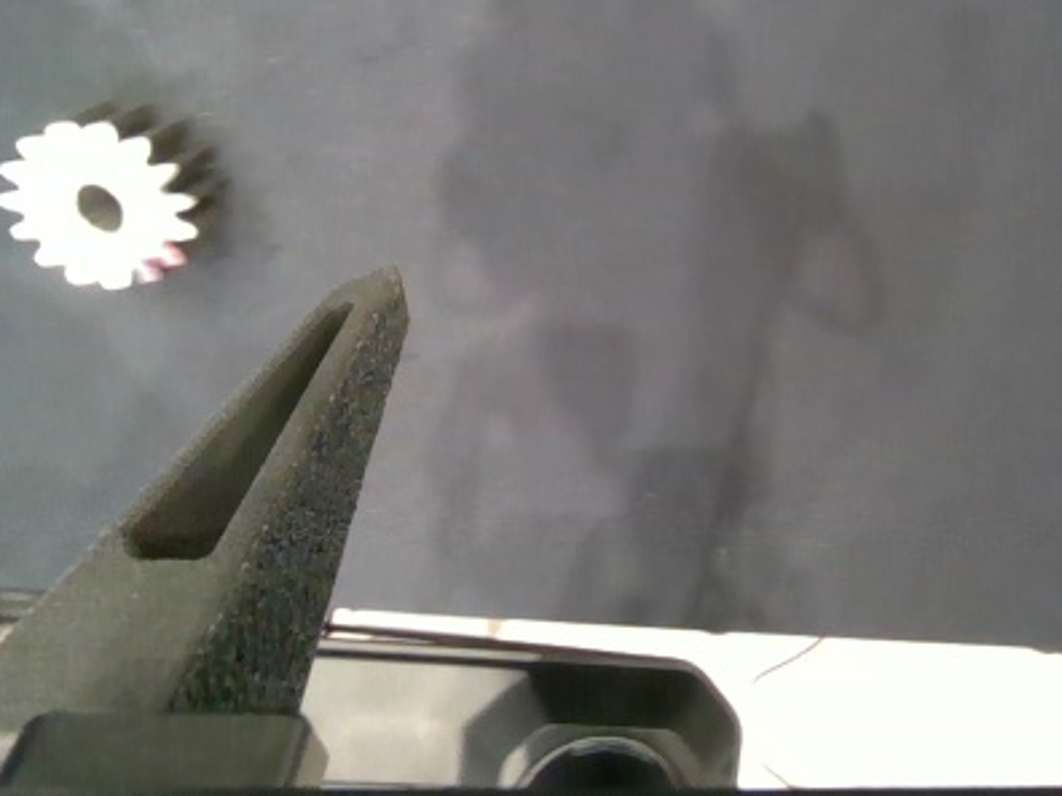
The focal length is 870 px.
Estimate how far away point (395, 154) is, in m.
0.280
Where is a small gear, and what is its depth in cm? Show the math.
Pixel: (100, 199)
Edge pixels: (9, 191), (199, 204)
Size in the image = √((199 − 9)² + (204 − 191)²) = 190 px
Actual size ≈ 5.2 cm
Depth = focal length × actual size ÷ size in the image = 870 × 5.2 ÷ 190 = 23.8 cm
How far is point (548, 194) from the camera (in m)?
0.291
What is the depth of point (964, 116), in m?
0.293
